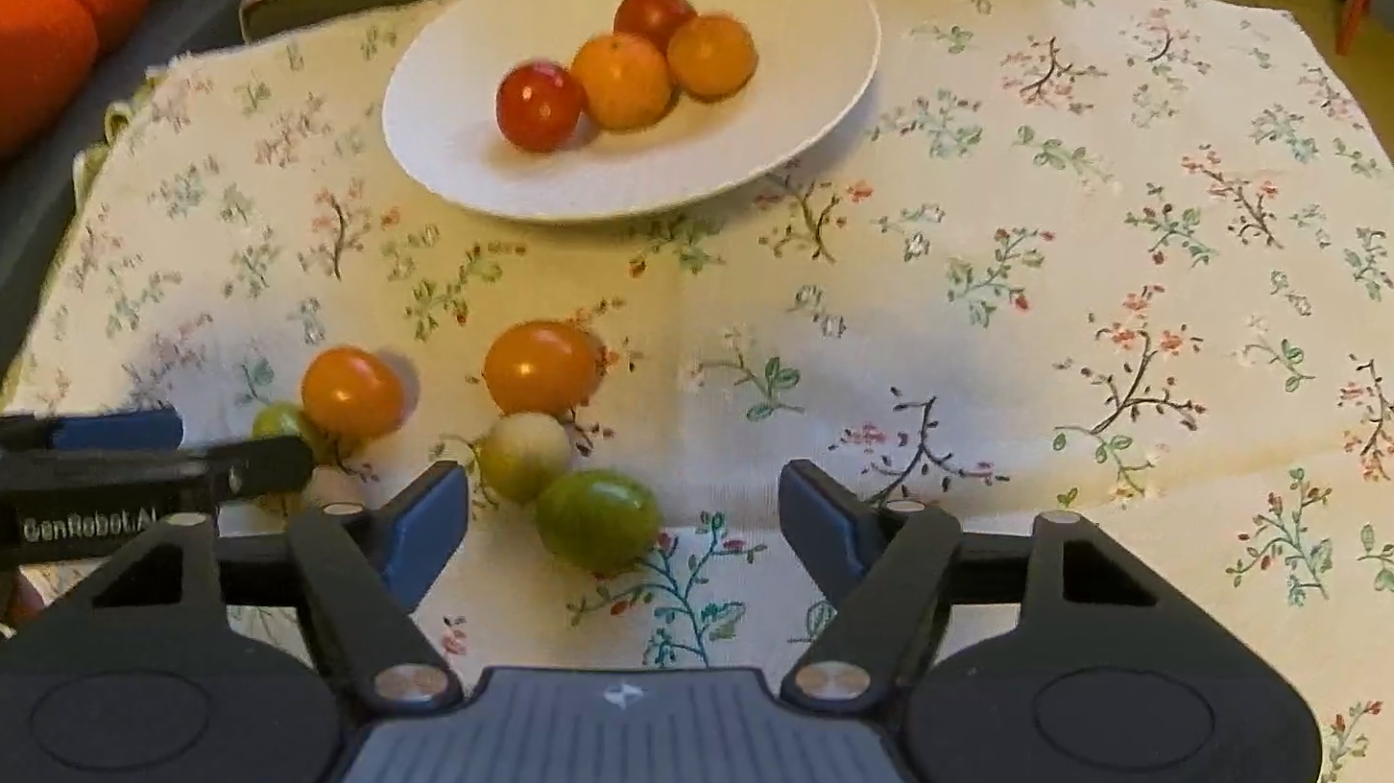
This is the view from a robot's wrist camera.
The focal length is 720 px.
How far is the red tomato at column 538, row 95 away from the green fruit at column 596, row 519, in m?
Taking depth into account, the red tomato at column 538, row 95 and the green fruit at column 596, row 519 are 0.162m apart.
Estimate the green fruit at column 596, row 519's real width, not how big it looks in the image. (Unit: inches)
The real width of the green fruit at column 596, row 519 is roughly 1.3in.
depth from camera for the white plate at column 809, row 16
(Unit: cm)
The estimated depth of the white plate at column 809, row 16 from the camera is 28.2cm.
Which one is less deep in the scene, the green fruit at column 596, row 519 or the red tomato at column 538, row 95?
Comparing the green fruit at column 596, row 519 with the red tomato at column 538, row 95, the nearer to the camera is the green fruit.
